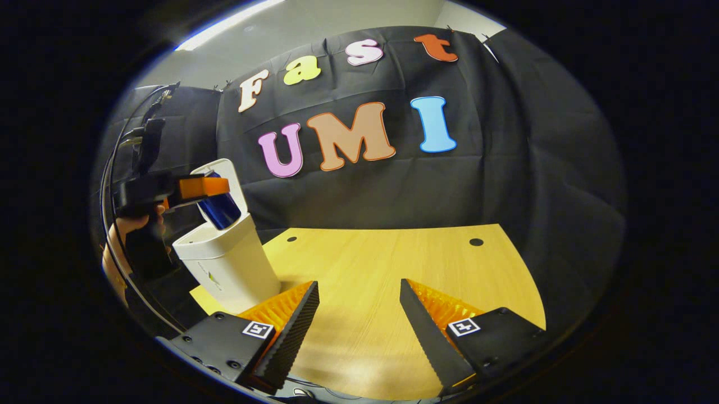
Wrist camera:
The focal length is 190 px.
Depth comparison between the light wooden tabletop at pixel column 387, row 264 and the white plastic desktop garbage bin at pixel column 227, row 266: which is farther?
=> The light wooden tabletop
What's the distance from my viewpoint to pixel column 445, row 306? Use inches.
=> ~3.8 in
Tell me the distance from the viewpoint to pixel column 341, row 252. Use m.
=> ~0.704 m
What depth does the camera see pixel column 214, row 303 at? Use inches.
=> ~16.6 in
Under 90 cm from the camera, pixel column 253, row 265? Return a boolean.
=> True
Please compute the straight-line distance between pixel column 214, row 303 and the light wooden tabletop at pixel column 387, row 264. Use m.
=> ~0.622 m
